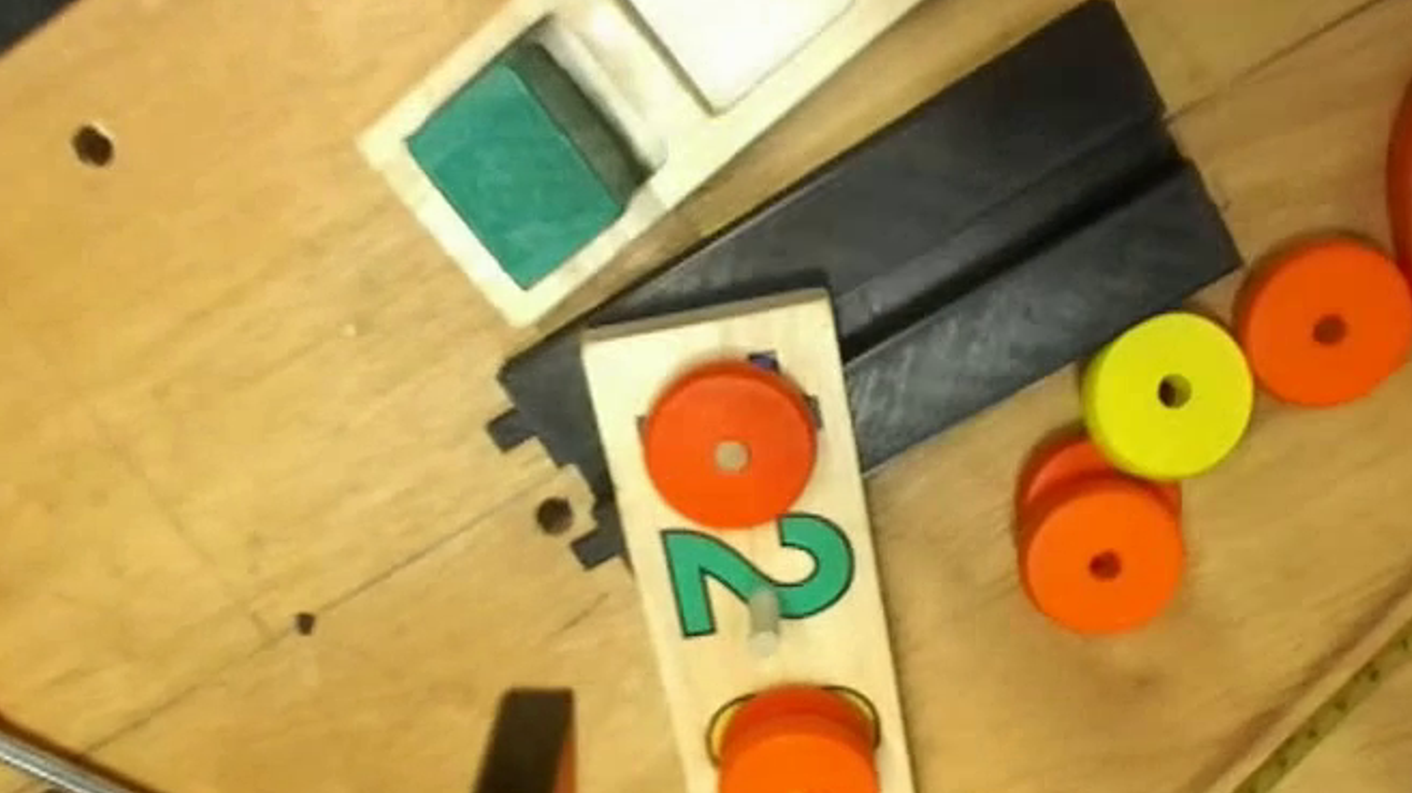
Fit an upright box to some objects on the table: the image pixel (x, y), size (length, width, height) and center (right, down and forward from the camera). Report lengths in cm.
- black plastic part: [985, 243], [15.5, 6.4, 1.6], [3.1, -1.8, 35.1] cm

